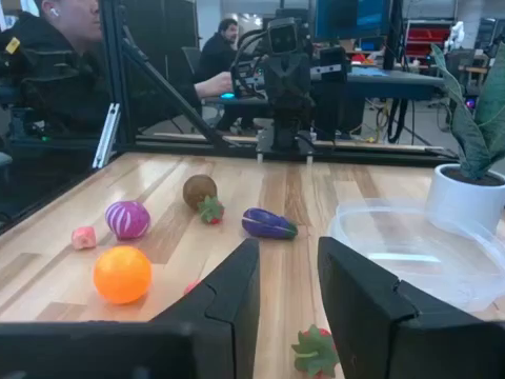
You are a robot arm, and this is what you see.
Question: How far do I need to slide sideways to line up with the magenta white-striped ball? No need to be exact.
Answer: Left by 168 millimetres.

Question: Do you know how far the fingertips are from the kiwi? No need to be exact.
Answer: 404 millimetres.

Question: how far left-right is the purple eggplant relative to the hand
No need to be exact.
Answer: Left by 3 millimetres.

